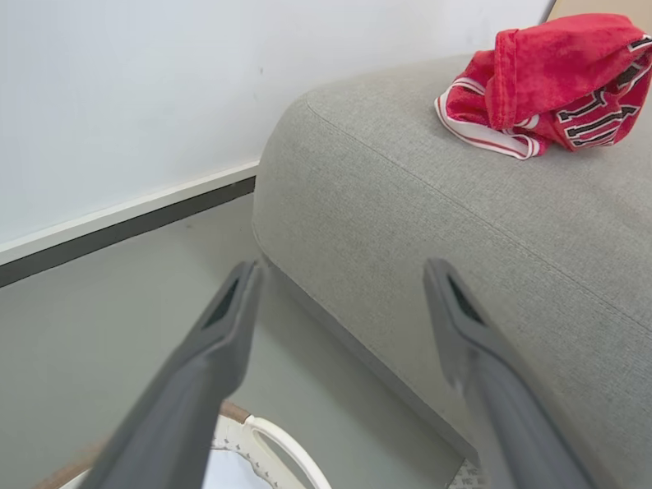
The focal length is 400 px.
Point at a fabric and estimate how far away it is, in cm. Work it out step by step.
Position in the image: (547, 91)
Edge pixels: (539, 25), (559, 144)
Size in the image = √((559 - 539)² + (144 - 25)²) = 121 px
Real size ≈ 11.7 cm
Distance = focal length · real size / size in the image = 400 · 11.7 / 121 = 38.7 cm
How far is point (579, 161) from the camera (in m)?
0.413
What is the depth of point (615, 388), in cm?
31.6
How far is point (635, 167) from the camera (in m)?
0.425
